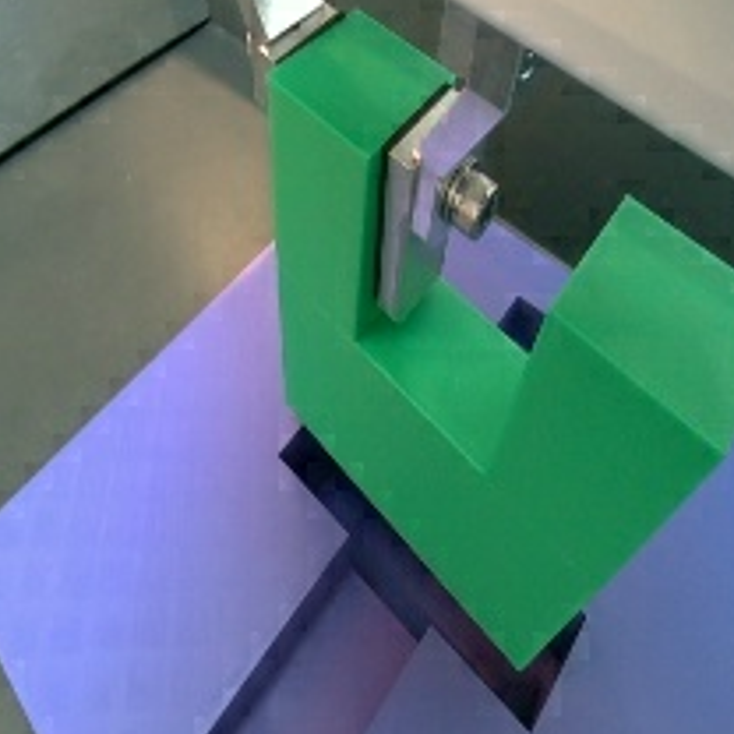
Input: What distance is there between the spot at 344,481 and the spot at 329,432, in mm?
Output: 56mm.
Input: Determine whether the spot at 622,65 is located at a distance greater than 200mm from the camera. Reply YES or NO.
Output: NO.
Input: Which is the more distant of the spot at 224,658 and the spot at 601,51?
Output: The spot at 224,658.
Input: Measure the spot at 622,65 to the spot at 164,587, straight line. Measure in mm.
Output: 167mm.
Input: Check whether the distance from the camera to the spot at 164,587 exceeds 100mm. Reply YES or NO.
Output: YES.
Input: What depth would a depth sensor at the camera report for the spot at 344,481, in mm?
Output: 236mm.
